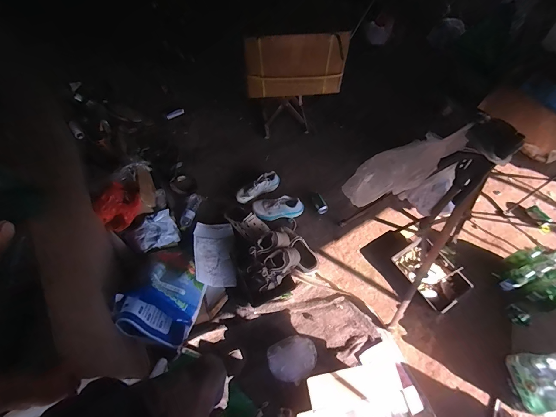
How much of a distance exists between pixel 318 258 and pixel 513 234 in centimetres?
101.1

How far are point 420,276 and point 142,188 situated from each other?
1341 mm

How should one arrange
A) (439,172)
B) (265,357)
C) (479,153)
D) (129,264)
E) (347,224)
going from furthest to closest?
(347,224) > (129,264) > (265,357) > (439,172) > (479,153)

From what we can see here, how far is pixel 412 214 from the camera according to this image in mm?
1630

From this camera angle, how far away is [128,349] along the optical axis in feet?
3.344

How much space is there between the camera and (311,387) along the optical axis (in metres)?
1.070

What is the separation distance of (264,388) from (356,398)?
1.266 ft

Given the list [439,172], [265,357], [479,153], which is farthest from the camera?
[265,357]

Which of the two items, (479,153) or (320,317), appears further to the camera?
(320,317)

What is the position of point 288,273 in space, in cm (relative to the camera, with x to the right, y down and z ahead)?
(4.9, 30.0, 140.2)

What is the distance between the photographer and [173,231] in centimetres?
154.8

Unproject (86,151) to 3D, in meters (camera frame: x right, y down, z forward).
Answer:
(-1.122, -0.333, 1.781)

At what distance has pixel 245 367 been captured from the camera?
1268 mm

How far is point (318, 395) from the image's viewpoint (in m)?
1.056

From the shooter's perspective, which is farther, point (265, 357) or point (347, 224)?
point (347, 224)

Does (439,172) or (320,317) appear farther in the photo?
(320,317)

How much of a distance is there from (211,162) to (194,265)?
2.493ft

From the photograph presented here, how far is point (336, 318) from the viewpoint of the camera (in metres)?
1.386

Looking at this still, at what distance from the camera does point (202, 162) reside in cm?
192.9

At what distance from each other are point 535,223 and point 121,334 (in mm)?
1951

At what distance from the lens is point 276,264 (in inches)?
53.53

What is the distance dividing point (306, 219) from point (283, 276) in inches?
15.39

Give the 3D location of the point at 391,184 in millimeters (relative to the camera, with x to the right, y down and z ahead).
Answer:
(349, -75, 937)
